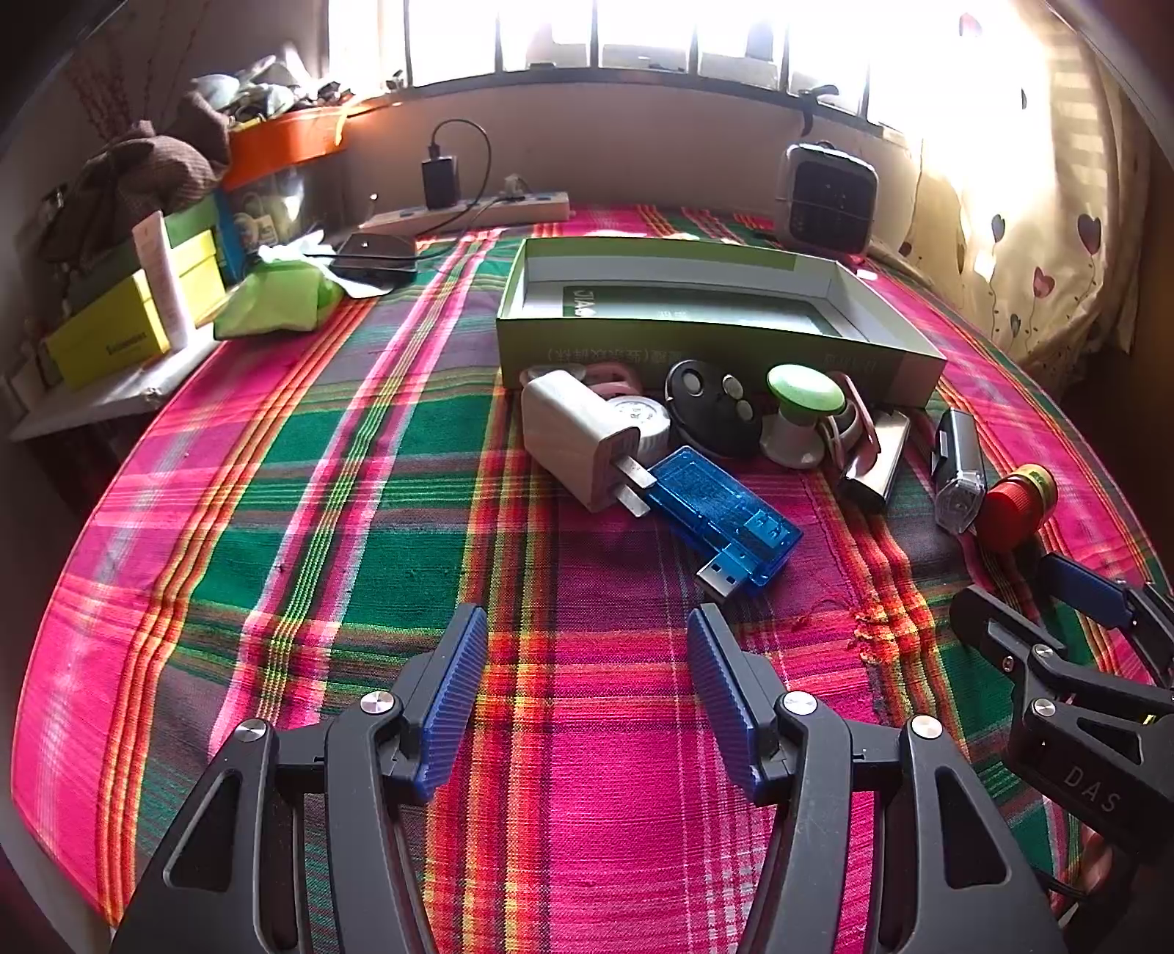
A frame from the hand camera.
Suppose you skip the white charger plug except when it is nearer the camera than the power strip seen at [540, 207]. Do you skip the white charger plug? No
Considering only the white charger plug and the power strip, is the power strip in the foreground or the background? The background
A scan reads the image's pixels row by row starting from the bottom. Which does it reach first, the power strip or the white charger plug? The white charger plug
